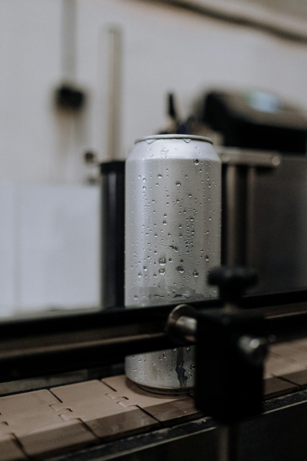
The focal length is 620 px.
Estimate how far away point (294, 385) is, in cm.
46.8
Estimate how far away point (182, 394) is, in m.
0.45
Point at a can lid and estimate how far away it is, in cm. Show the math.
Position in the image: (175, 137)
Endpoints: (137, 139), (212, 140)
Size in pixels = √((212 − 137)² + (140 − 139)²) = 75 px
Real size ≈ 5.3 cm
Depth = focal length × real size ÷ size in pixels = 620 × 5.3 ÷ 75 = 43.8 cm
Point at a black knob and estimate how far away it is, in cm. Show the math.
Position in the image: (232, 281)
Endpoints: (208, 281), (257, 280)
Size in pixels = √((257 − 208)² + (281 − 280)²) = 49 px
Real size ≈ 2.7 cm
Depth = focal length × real size ÷ size in pixels = 620 × 2.7 ÷ 49 = 34.2 cm
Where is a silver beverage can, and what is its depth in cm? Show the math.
Position in the image: (170, 241)
Endpoints: (161, 391), (176, 134)
Size in pixels = √((176 − 161)² + (391 − 134)²) = 257 px
Real size ≈ 17.9 cm
Depth = focal length × real size ÷ size in pixels = 620 × 17.9 ÷ 257 = 43.2 cm
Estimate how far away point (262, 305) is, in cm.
40.0
